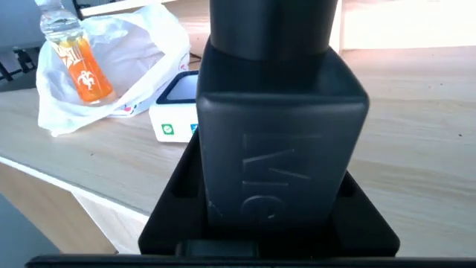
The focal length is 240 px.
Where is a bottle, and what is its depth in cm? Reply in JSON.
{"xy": [60, 26], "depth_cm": 43.9}
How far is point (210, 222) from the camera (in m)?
0.07
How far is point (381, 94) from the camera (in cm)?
35.6
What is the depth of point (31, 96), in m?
0.71
